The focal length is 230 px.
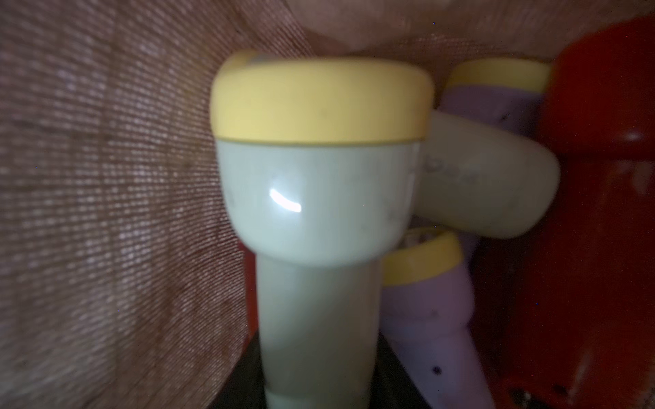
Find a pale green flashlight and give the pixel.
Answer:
[319,177]

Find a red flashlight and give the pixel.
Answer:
(602, 177)

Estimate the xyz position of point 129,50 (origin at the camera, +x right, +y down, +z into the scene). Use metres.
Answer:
(-0.051, -0.039, 0.062)

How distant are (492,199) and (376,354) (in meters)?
0.065

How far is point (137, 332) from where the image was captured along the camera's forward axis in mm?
84

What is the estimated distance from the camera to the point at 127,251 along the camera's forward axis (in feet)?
0.245

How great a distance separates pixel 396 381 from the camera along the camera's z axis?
0.068m

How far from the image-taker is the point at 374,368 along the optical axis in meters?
0.076

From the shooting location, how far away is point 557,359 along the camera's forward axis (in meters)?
0.075

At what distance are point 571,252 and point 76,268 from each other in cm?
14.9

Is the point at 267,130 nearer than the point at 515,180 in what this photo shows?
Yes

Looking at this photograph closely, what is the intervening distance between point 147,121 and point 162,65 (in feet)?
0.054

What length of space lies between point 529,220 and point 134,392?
0.158 meters

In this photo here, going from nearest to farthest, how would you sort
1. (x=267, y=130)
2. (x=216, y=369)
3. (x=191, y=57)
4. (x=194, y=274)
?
(x=267, y=130) < (x=191, y=57) < (x=194, y=274) < (x=216, y=369)

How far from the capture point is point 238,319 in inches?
5.70

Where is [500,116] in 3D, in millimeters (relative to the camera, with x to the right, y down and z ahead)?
(70, -32, 89)

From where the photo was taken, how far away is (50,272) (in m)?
0.058

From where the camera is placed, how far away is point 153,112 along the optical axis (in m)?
0.072

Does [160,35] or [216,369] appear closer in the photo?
[160,35]
